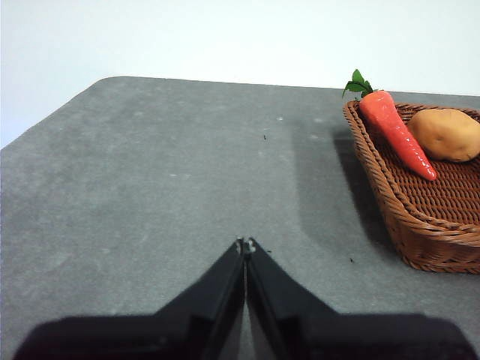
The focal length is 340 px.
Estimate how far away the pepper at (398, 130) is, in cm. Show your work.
Real size ≈ 16.9 cm
Edges: (352, 77), (436, 174)
Apparent size = √((436 - 352)² + (174 - 77)²) = 128 px
Distance from the camera = focal length × real size / apparent size = 340 × 16.9 / 128 = 44.9 cm
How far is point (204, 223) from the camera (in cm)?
33.2
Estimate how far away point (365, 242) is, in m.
0.320
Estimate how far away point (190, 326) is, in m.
0.055
